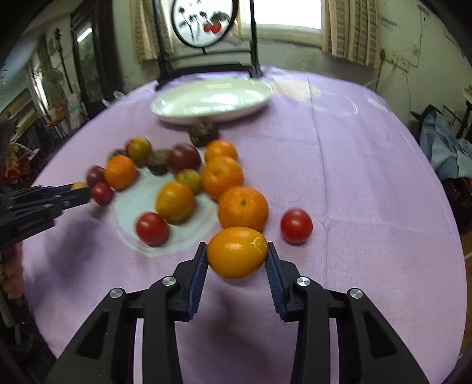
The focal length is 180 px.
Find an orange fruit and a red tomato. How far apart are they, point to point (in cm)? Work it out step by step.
Orange fruit: pixel (236, 251), depth ~ 10.2 cm
Red tomato: pixel (295, 224), depth ~ 14.1 cm
Offset across the image ~ 4.9 cm
Depth offset = 14.1 - 10.2 = 3.9 cm
Straight-line distance = sqrt(offset across the image**2 + depth offset**2) = sqrt(4.9**2 + 3.9**2) = 6.3 cm
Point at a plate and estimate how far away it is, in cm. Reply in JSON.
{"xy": [225, 99], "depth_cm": 36.1}
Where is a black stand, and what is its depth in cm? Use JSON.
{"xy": [169, 73], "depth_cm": 53.1}
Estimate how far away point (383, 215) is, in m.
0.16
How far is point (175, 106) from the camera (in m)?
0.36
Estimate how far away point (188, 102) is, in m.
0.37
